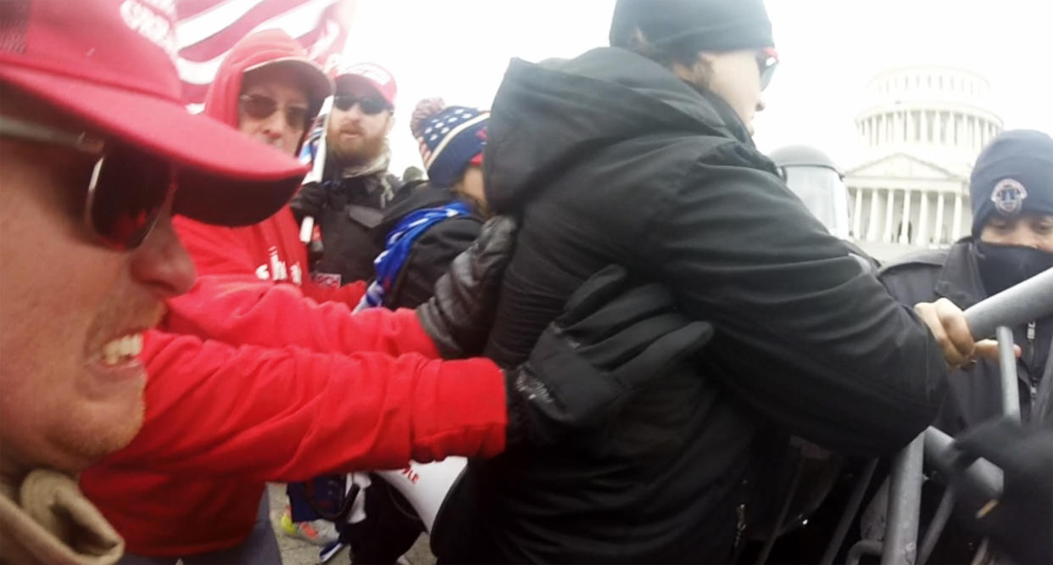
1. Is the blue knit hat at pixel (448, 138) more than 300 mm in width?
No.
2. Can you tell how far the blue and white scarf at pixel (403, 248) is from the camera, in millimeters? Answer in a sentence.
The blue and white scarf at pixel (403, 248) sits 2617 mm from the camera.
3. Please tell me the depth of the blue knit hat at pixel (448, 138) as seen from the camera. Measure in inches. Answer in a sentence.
From where the picture was taken, the blue knit hat at pixel (448, 138) is about 111.4 in away.
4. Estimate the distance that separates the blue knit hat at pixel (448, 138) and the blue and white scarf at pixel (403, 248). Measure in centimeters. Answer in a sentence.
The blue and white scarf at pixel (403, 248) lies at a distance from the blue knit hat at pixel (448, 138) of about 41.5 cm.
